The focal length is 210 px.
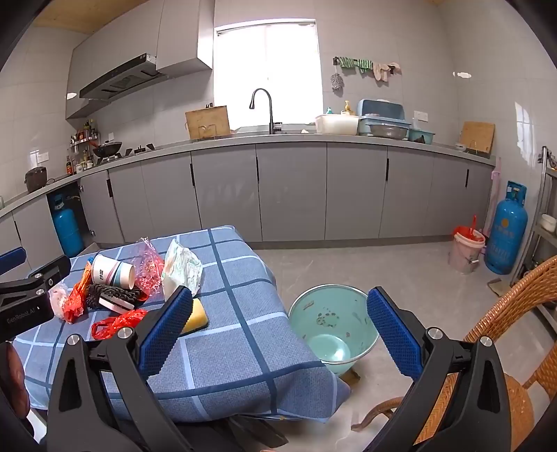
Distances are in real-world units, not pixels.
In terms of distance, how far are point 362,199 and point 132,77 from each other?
222.6 cm

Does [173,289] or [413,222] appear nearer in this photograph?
[173,289]

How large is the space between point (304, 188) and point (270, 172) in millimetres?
233

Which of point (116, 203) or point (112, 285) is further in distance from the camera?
point (116, 203)

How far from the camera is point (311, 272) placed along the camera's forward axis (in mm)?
1276

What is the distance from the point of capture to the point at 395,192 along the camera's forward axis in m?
1.292

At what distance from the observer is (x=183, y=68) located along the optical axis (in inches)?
50.61

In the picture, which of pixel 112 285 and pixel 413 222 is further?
pixel 413 222

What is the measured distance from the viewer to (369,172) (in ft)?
4.101

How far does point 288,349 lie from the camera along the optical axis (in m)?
0.277

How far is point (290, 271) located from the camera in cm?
129.4

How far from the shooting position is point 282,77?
151.0 centimetres

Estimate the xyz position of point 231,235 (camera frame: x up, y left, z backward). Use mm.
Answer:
(-22, 144, -643)

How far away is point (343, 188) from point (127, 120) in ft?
7.203

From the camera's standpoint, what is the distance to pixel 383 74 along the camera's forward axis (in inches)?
54.57

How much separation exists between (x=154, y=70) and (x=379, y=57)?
2024 millimetres

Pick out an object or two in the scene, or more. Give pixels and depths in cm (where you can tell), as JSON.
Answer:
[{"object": "pink bucket", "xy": [467, 250]}, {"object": "green bin", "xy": [332, 323], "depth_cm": 58.6}, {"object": "blue gas cylinder", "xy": [507, 229]}, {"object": "wicker chair", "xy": [502, 327]}, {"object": "grey kitchen counter", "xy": [313, 139], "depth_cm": 118.0}]

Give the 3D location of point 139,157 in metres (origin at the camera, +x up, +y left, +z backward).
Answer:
(0.504, 0.994, -1.237)
